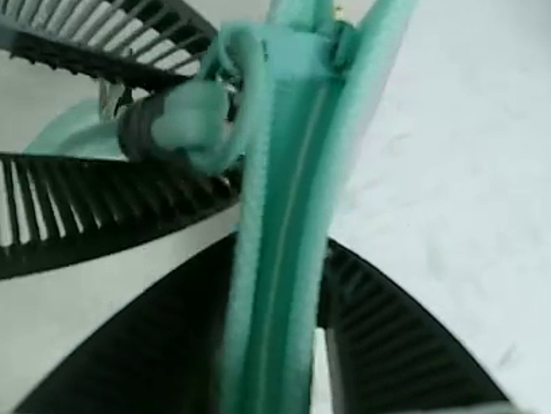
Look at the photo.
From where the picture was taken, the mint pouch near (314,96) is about 11 cm away.
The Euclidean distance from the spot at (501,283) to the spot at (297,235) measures 26 cm.
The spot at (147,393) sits 9 cm from the camera.
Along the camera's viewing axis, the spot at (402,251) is 32 cm out.
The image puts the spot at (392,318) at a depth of 11 cm.
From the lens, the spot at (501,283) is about 34 cm away.
